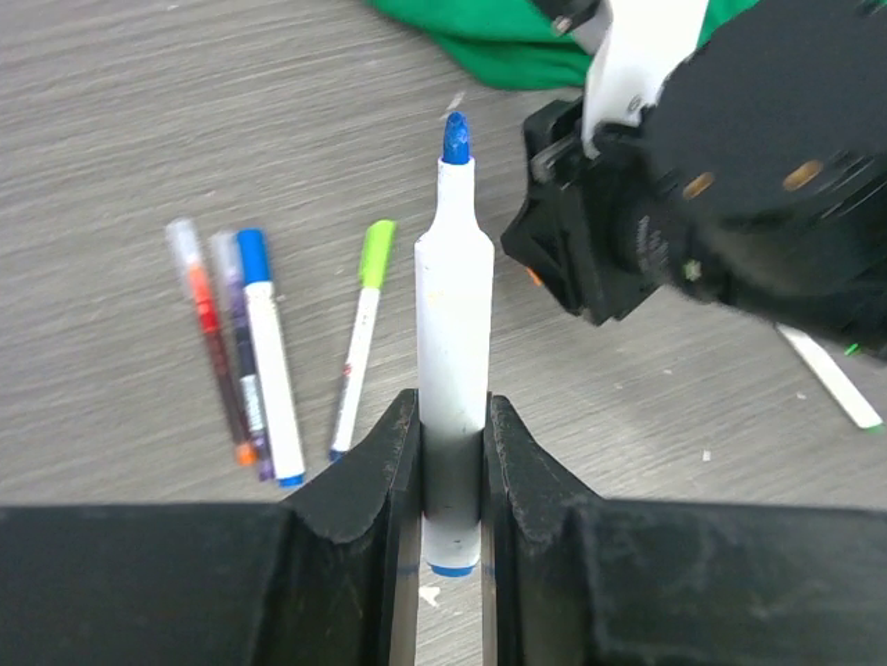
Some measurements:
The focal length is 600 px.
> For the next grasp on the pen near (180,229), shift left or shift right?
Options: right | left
left
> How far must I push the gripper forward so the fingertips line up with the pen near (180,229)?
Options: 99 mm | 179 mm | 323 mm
179 mm
